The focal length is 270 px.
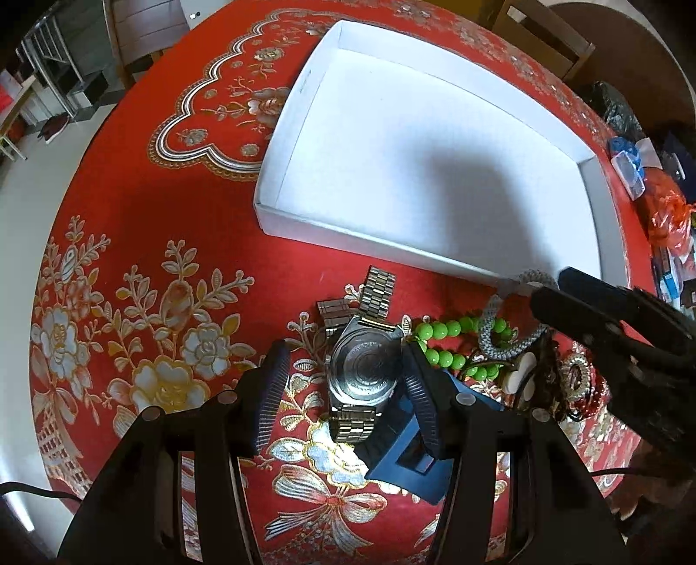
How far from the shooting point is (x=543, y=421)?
0.188 feet

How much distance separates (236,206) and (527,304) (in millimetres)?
202

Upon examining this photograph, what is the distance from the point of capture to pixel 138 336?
114mm

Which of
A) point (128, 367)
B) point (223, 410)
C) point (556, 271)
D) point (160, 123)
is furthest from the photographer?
point (556, 271)

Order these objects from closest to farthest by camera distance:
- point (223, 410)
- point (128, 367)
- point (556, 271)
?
point (223, 410)
point (128, 367)
point (556, 271)

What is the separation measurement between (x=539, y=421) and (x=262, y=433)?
0.086 meters

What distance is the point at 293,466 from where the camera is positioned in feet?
0.384

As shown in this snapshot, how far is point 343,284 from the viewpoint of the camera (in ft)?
0.460

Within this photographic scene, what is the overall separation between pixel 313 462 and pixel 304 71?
22.5cm

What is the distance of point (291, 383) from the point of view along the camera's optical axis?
0.126 metres

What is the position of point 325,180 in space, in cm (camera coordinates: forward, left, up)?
(14.7, 1.1, 6.1)

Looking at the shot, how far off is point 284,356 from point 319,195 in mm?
89

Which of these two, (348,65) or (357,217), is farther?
(348,65)

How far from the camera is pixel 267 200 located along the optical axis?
12.3 cm

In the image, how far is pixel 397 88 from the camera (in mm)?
175

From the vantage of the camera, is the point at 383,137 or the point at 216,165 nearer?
the point at 216,165

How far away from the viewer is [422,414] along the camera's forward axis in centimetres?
8.4

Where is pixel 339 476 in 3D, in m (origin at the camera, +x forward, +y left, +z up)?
(0.120, 0.003, -0.106)

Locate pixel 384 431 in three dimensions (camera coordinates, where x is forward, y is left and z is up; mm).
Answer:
(107, -18, -66)

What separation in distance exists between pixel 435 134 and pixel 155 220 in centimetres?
19.9

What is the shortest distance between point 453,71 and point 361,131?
0.137 m

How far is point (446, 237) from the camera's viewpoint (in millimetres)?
155

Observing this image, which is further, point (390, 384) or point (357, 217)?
point (357, 217)
